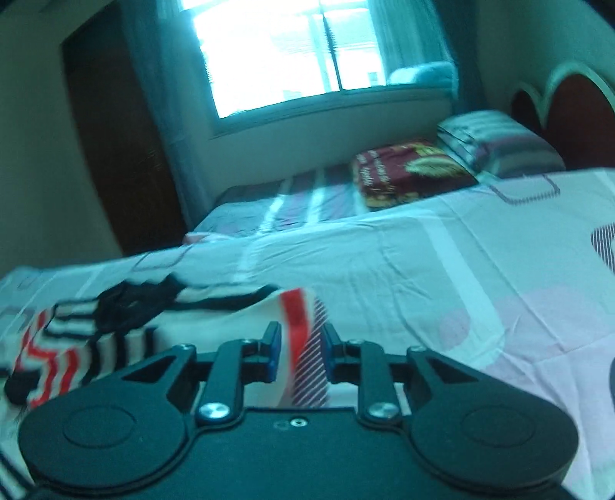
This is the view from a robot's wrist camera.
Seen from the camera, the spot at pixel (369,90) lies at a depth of 1.48 m.
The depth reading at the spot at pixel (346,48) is 1.54 m.
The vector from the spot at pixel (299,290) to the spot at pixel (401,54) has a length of 2.26 m.
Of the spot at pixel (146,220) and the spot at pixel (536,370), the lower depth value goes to the spot at pixel (536,370).
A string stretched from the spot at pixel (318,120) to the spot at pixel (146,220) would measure 1.46 m.
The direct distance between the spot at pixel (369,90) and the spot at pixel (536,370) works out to 1.77 m.
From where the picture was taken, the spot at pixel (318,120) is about 1.58 m away.
